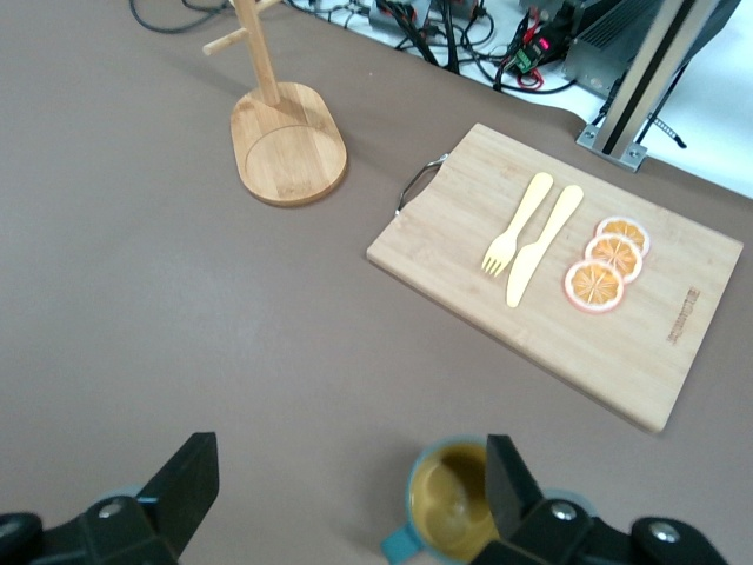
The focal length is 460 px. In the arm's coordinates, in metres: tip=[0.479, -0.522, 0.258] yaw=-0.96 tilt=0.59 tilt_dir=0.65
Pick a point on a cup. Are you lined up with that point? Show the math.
Cup: at (451, 523)
Spot straight below the gripper: (379, 504)
Gap right in the picture ≈ 0.053 m
Gap up in the picture ≈ -0.017 m
Picture right, in the arm's axes = (cos(yaw), sin(yaw)) = (cos(-0.96), sin(-0.96)) = (0.574, -0.819)
Picture up, in the arm's axes = (-sin(yaw), cos(yaw)) = (0.819, 0.574)
Move = gap right × picture right + gap up × picture up = 0.053 × (0.574, -0.819) + (-0.017) × (0.819, 0.574) = (0.016, -0.053) m
Goal = tip + move = (0.479, -0.522) + (0.016, -0.053) = (0.495, -0.575) m
Distance to move = √(0.016² + (-0.053)²) = 0.055 m
Lined up (within 0.02 m)? 0.055 ≥ 0.02, so no
